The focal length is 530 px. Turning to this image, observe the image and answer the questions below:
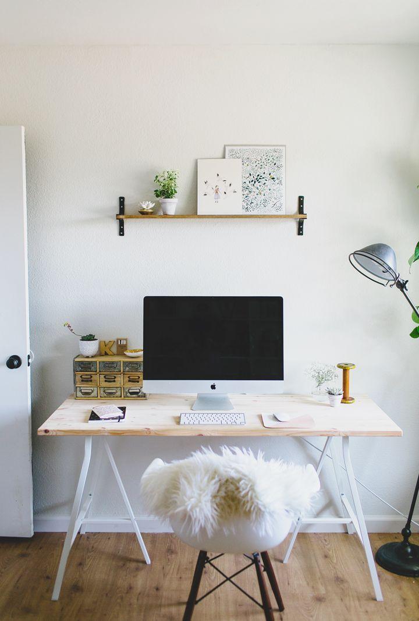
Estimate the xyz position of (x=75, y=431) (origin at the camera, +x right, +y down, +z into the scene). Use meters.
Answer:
(-0.56, 0.50, 2.22)

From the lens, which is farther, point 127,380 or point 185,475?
point 127,380

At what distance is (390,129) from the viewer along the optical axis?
2676mm

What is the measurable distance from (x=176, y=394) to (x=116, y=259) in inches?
29.7

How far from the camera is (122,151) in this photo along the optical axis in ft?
8.78

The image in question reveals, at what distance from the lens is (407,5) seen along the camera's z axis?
87.8 inches

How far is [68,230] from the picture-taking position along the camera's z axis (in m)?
2.72

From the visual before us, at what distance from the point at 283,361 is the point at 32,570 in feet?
4.98

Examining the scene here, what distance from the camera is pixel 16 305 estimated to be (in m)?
2.60

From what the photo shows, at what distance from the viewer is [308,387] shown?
2771 millimetres

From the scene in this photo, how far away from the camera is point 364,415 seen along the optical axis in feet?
7.95

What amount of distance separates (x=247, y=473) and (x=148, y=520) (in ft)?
4.35

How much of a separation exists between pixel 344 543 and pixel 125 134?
2.35m

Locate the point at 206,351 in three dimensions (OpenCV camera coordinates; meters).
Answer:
(-0.02, 0.19, 2.50)

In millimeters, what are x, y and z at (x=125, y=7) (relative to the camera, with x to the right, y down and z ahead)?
(-351, -1274, 2236)

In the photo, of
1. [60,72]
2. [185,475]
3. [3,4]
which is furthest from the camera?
[60,72]

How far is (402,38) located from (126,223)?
1614 millimetres

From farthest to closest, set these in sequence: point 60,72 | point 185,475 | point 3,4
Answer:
point 60,72 → point 3,4 → point 185,475

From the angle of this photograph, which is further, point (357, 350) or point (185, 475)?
point (357, 350)

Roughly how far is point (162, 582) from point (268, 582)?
18.7 inches

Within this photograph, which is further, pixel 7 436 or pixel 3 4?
pixel 7 436

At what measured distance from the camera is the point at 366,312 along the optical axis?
9.04 feet

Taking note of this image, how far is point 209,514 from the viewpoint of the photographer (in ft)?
5.46
